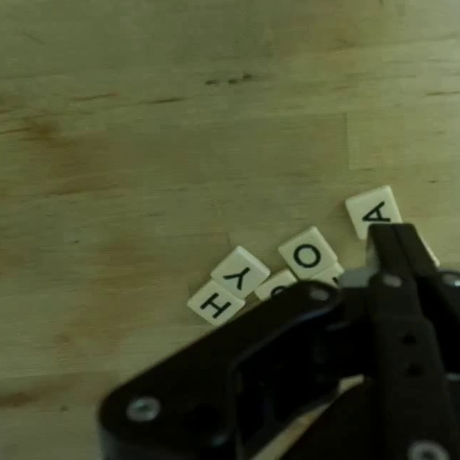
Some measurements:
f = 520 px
### From the viewpoint of someone standing in front of the camera but facing away from the lens, on which side, right or left, does the block at 371,206 sit relative to the tile at 242,272?
(A) left
(B) right
B

### Which side of the block at 371,206, right or left from the camera's view, can a gripper come in from sideways with no risk of bumping the tile at 242,272?
(A) right
(B) left
A

